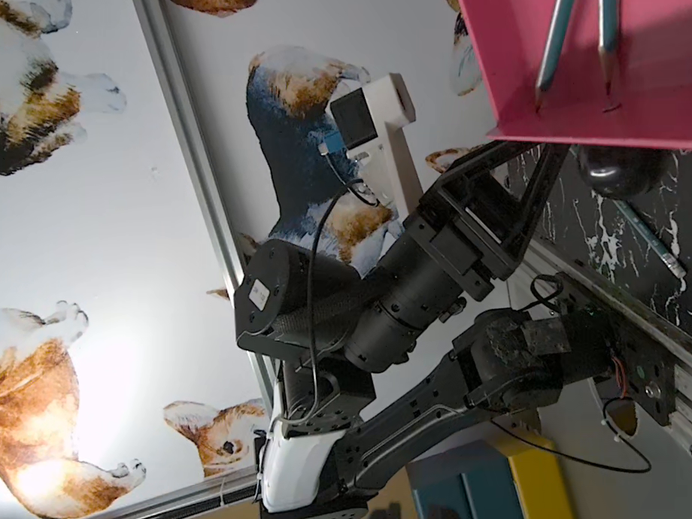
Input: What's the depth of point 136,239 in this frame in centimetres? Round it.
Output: In this image, the depth of point 136,239 is roughly 79 centimetres.
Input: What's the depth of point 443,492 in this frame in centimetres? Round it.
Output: In this image, the depth of point 443,492 is roughly 75 centimetres.
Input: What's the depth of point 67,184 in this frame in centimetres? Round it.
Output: In this image, the depth of point 67,184 is roughly 76 centimetres.
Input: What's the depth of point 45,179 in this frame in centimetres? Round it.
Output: In this image, the depth of point 45,179 is roughly 76 centimetres.
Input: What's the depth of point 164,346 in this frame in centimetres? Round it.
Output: In this image, the depth of point 164,346 is roughly 84 centimetres.
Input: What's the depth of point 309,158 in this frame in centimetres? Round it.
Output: In this image, the depth of point 309,158 is roughly 76 centimetres.
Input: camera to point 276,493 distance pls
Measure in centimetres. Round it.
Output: Point 276,493 lies at roughly 52 centimetres from the camera.
